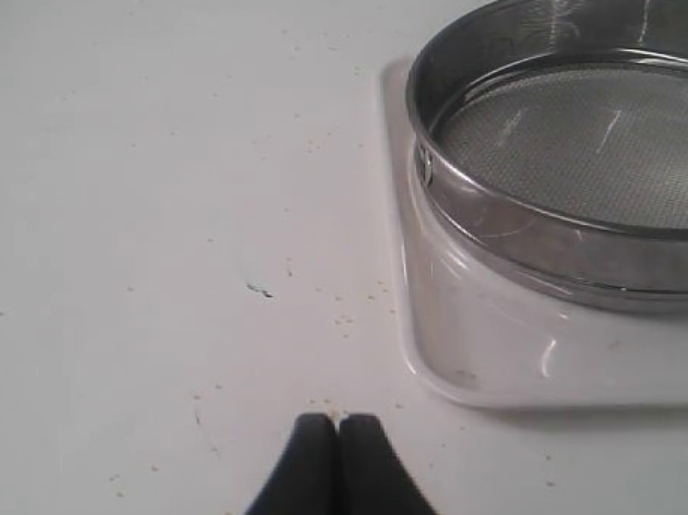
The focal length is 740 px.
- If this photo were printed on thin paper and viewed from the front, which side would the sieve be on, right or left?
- right
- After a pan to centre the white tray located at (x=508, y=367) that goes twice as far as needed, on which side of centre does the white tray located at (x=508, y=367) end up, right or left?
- left
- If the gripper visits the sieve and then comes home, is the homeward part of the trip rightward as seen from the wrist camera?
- no
